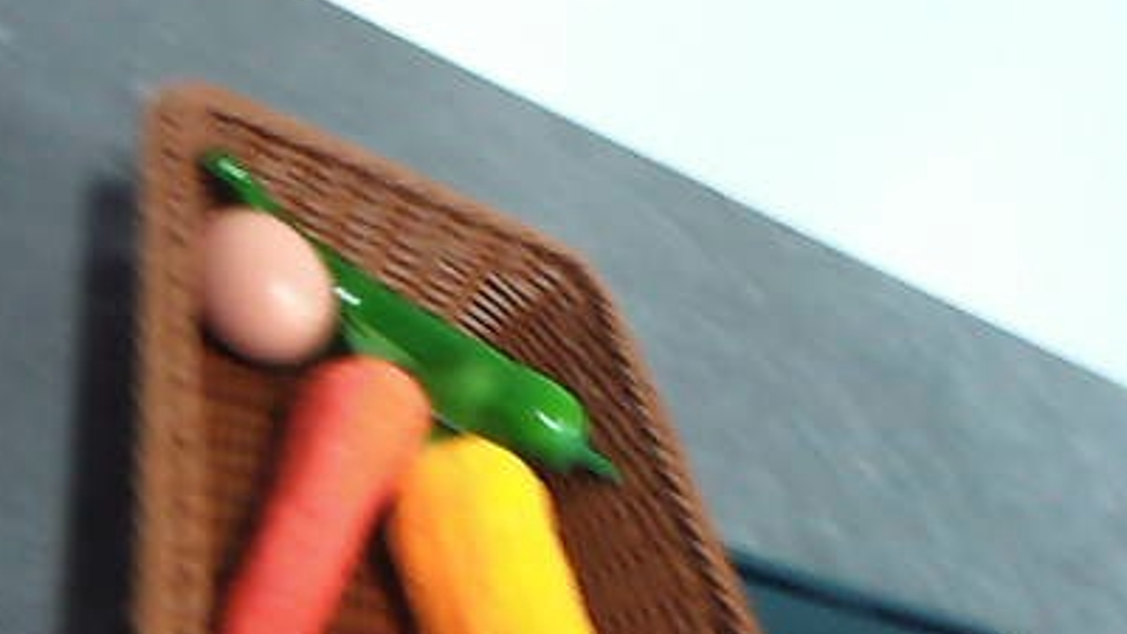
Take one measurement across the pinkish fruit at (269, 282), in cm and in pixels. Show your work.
Actual size ≈ 5.0 cm
Opposite edges: (269, 215), (269, 364)
Size in pixels = 364 − 215 = 149 px
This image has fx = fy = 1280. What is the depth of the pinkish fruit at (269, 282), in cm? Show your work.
Depth = focal length × actual size ÷ size in pixels = 1280 × 5.0 ÷ 149 = 43.0 cm
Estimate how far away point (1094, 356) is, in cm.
110.3
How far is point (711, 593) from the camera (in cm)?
40.0
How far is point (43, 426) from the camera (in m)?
0.385
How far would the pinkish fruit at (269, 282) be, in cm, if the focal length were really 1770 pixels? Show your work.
Depth = focal length × actual size ÷ size in pixels = 1770 × 5.0 ÷ 149 = 59.4 cm
